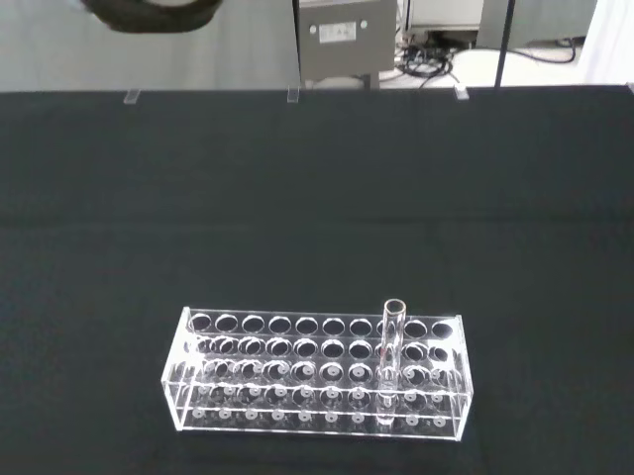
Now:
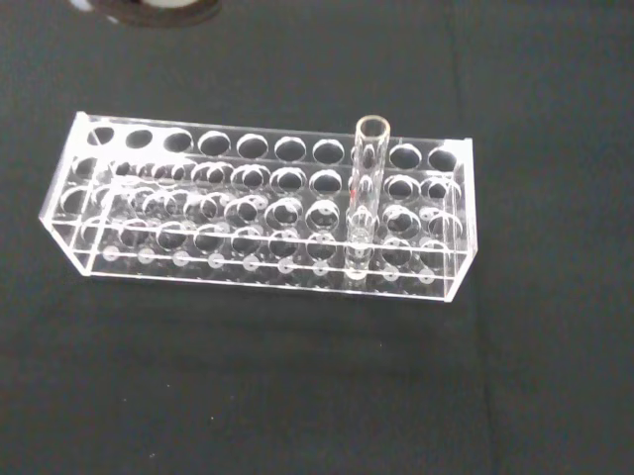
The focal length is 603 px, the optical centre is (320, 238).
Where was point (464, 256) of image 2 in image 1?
[465, 398]
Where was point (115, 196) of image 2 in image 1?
[207, 366]
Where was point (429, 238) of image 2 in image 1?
[438, 389]
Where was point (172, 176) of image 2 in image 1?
[246, 350]
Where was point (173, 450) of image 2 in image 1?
out of view
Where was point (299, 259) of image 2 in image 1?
[342, 408]
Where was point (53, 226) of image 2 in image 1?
[169, 386]
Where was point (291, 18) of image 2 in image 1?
[322, 234]
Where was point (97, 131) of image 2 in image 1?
[197, 319]
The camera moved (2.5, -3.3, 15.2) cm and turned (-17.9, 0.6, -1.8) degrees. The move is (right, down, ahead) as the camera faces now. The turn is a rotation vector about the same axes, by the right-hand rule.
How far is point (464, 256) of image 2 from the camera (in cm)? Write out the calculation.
Same point in image 1: (465, 398)
Lens distortion: small
Without the rotation = (465, 398) rotated by (17.9, -0.6, 1.8) degrees = (452, 210)
Parallax in y = 210 - 256 = -46 px
Pixels from centre = 210 - 238 = -28 px
Depth = (focal length · move down - pixels from centre · move ahead) / parallax = (603 · (-3.3) - (-28) · 15.2) / (-46) = (-1989.9 - (-425.6)) / (-46) = -1564.3 / (-46) = 34.0 cm
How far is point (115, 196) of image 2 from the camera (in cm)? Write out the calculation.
Same point in image 1: (207, 366)
Lens distortion: small
Without the rotation = (207, 366) rotated by (17.9, -0.6, 1.8) degrees = (201, 172)
Parallax in x = 201 - 115 = 86 px
Pixels from centre = 201 - 320 = -119 px
Depth = (focal length · move right - pixels from centre · move ahead) / parallax = (603 · 2.5 - (-119) · 15.2) / 86 = (1507.5 - (-1808.8)) / 86 = 3316.3 / 86 = 38.6 cm
